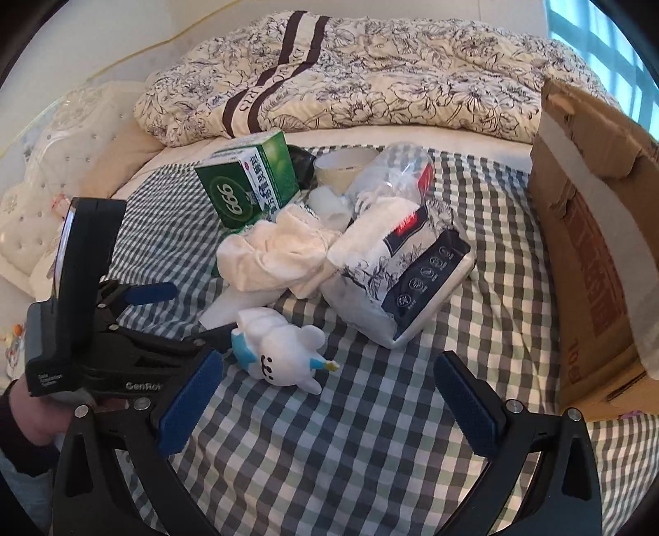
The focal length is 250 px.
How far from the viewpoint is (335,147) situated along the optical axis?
1.184 ft

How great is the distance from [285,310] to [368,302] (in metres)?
0.08

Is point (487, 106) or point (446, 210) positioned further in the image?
point (487, 106)

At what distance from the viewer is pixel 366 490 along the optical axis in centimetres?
11.0

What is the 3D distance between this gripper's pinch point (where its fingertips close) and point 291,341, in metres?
0.03

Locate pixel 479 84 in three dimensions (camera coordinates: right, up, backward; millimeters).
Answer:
(288, 369, -316)

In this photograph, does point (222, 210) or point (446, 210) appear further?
point (222, 210)

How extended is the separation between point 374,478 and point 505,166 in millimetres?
365

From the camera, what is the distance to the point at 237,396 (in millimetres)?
159

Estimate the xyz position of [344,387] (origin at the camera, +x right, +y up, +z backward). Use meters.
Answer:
(0.011, -0.075, -0.162)

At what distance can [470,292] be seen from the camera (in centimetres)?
18.3

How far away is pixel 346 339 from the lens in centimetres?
18.2

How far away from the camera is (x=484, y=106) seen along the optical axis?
0.30 m

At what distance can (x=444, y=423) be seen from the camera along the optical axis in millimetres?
132

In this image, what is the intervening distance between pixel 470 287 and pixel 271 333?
15.7 cm

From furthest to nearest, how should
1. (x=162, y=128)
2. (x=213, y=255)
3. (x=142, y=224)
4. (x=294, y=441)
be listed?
(x=162, y=128) > (x=142, y=224) > (x=213, y=255) > (x=294, y=441)

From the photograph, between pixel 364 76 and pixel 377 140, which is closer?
pixel 377 140

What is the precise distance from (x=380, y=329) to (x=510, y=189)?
0.798 feet

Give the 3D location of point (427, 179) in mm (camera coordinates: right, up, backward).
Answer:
(85, 84, -198)

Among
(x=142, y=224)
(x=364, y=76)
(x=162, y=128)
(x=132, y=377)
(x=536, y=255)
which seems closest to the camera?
(x=132, y=377)

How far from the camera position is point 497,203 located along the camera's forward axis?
0.22 m

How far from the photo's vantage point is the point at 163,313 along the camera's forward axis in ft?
0.79

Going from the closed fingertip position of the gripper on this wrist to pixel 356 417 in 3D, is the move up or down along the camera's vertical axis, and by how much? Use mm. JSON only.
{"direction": "down", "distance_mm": 55}

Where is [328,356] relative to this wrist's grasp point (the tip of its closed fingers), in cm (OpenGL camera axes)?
(-0.2, -2.0, -4.9)

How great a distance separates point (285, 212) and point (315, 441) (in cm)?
15.3

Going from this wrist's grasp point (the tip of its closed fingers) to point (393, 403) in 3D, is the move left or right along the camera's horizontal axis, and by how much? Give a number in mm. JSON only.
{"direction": "right", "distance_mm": 41}

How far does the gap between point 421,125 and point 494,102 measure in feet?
0.51
